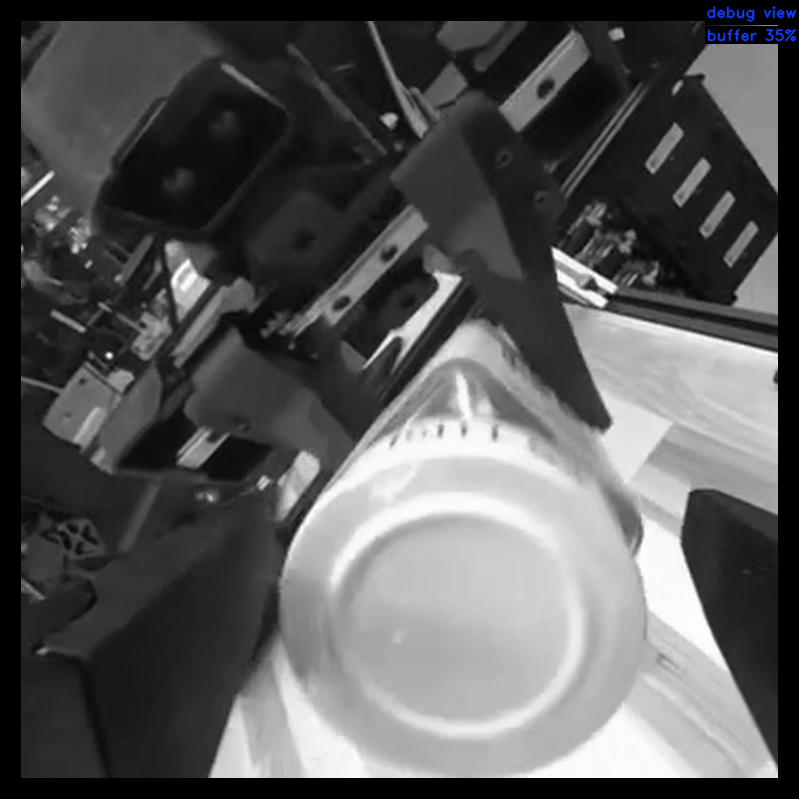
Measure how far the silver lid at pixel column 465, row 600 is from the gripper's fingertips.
My estimate: 2.6 centimetres.
